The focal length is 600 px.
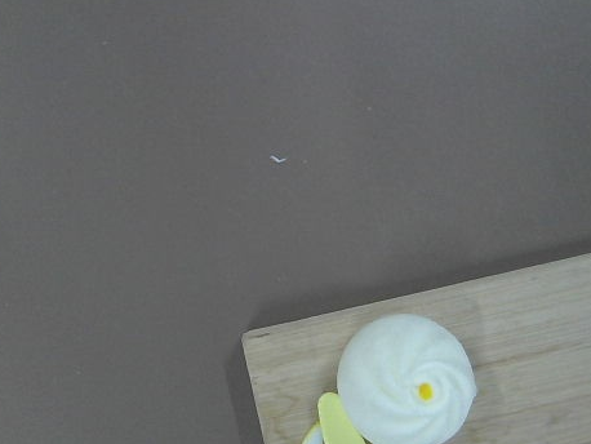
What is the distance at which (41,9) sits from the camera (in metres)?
0.297

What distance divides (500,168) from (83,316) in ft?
0.727

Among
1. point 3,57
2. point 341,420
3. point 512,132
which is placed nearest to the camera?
point 341,420

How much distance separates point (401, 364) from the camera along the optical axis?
24.9cm

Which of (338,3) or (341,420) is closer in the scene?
(341,420)

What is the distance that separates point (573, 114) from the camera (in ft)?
1.048

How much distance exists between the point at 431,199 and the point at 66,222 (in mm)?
183

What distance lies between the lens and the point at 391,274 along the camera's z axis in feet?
0.998

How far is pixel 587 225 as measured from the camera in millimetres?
316

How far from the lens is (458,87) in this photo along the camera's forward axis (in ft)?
1.032

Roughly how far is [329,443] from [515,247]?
13.5 centimetres

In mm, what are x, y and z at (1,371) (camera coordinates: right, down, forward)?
(-144, 73, 282)

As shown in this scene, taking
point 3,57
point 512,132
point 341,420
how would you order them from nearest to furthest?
1. point 341,420
2. point 3,57
3. point 512,132

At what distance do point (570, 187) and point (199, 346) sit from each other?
204 millimetres

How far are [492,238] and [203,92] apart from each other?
163 mm

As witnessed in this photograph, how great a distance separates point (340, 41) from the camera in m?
0.310

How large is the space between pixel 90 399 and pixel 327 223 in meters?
0.146

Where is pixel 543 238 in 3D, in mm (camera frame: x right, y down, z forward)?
(125, 8, 313)

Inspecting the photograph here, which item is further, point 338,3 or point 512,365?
point 338,3

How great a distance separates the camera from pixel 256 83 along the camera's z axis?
0.999ft

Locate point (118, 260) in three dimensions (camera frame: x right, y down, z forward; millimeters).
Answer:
(-88, 19, 291)

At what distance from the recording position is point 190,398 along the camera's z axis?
0.290m
